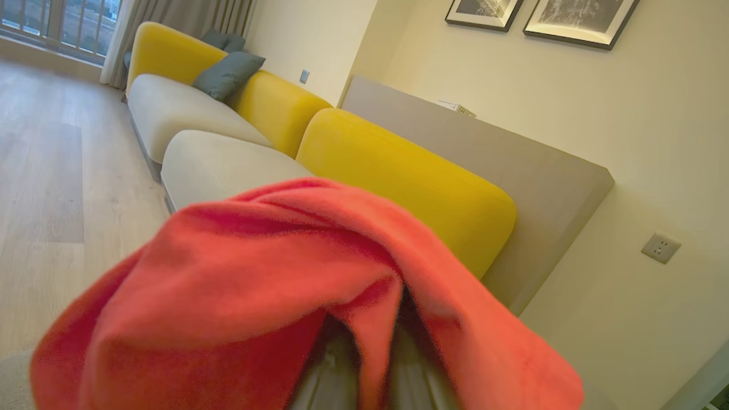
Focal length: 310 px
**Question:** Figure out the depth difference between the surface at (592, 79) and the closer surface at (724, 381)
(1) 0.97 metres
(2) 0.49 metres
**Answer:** (2) 0.49 metres

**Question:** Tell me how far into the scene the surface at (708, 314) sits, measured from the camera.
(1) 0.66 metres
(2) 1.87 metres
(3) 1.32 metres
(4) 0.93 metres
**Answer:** (4) 0.93 metres

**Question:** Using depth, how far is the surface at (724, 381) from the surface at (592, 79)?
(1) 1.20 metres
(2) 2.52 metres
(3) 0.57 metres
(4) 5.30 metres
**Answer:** (1) 1.20 metres

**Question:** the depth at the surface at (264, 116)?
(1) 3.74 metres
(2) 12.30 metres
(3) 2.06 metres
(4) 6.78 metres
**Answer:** (3) 2.06 metres

